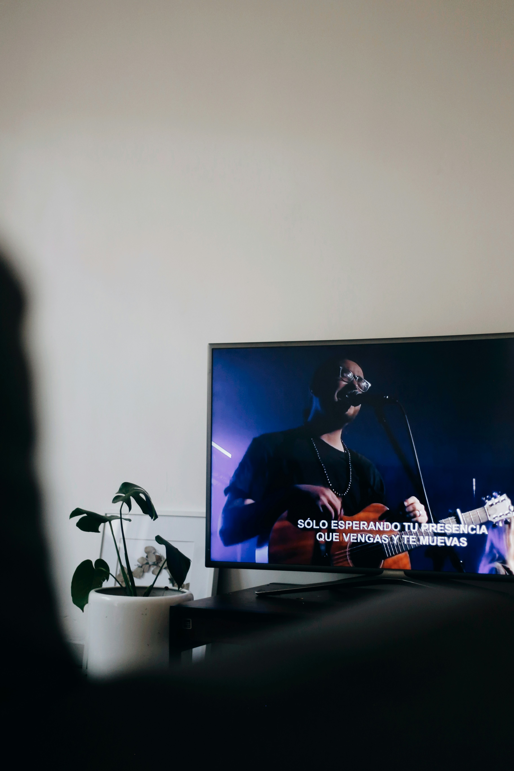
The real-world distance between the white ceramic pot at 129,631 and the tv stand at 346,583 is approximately 1.9 feet.
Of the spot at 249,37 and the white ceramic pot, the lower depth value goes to the white ceramic pot.
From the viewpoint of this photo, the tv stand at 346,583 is 8.0 feet away.
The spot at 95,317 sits 10.3 feet from the camera.
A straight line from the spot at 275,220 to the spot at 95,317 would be 2.3 feet long.
